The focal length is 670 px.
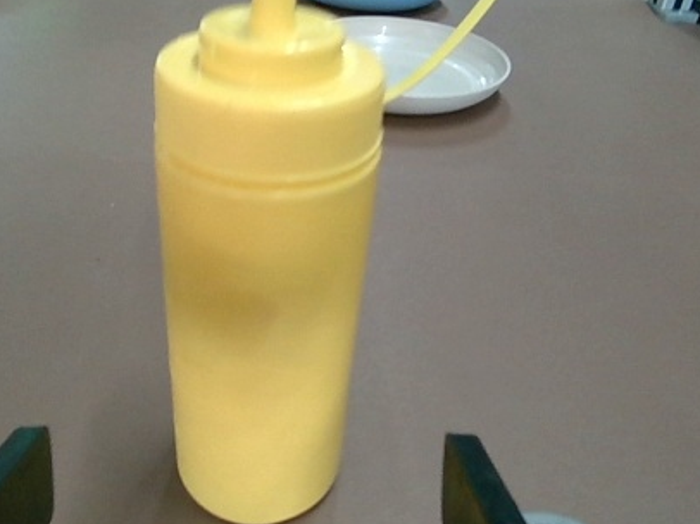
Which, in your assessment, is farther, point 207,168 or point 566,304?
point 566,304

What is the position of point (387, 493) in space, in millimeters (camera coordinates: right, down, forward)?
(13, 87, 262)

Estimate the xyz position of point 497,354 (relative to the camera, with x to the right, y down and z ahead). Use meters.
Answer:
(0.069, 0.043, 0.327)

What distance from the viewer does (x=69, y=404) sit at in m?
0.279

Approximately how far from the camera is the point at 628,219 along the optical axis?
0.434 metres

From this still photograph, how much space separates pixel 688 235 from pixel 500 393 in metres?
0.199

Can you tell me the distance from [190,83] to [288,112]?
2.5 centimetres

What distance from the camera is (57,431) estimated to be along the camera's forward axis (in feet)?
0.878

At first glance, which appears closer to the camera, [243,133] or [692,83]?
[243,133]

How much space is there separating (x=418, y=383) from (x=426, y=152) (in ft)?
0.727

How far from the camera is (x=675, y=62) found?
0.692 meters

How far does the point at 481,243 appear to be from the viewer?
398mm

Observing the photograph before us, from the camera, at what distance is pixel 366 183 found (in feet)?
0.575

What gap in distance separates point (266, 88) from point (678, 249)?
34.0 cm

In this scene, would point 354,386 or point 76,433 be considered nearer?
point 76,433

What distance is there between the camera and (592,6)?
0.842 metres

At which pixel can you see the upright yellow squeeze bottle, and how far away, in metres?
(266, 288), 0.176 metres

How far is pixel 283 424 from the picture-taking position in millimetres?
214
